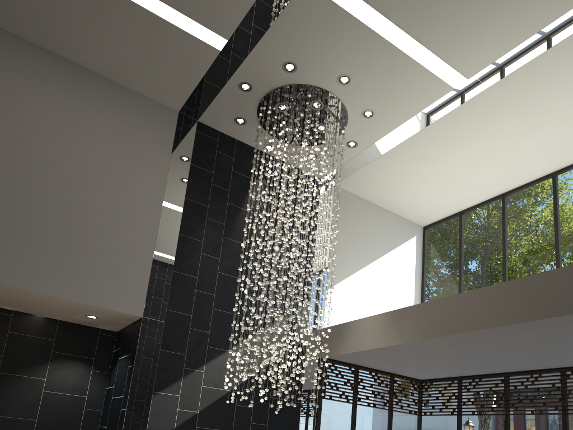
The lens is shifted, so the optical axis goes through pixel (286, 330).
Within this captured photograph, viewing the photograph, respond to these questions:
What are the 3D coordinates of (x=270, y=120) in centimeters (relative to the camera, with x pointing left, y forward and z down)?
(23, 704, -308)

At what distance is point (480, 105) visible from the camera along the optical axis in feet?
20.9

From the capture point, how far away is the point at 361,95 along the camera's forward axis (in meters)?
6.40

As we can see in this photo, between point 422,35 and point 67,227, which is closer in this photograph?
point 422,35

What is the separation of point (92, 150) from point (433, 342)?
5075 mm

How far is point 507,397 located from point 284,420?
3438 millimetres

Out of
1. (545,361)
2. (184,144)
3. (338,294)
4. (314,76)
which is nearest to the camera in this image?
(314,76)

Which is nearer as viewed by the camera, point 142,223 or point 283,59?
point 283,59

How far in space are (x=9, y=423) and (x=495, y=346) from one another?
6404mm

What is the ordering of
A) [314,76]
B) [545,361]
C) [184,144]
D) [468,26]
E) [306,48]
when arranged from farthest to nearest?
1. [184,144]
2. [545,361]
3. [314,76]
4. [306,48]
5. [468,26]

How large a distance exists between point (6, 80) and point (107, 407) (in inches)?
170

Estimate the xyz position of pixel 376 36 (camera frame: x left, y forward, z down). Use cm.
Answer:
(-102, 549, -335)

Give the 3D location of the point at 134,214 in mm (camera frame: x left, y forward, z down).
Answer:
(2037, 6470, -1566)

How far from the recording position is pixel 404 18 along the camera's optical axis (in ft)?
17.2

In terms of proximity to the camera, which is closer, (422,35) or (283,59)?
(422,35)

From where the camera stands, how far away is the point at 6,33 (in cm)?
592

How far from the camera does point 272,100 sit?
21.8 ft

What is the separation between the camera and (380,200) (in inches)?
352

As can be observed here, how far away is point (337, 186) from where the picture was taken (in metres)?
8.61

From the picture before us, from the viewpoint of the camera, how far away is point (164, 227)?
263 inches

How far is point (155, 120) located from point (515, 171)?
558cm

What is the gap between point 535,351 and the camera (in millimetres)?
6062

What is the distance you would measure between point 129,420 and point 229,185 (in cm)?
376
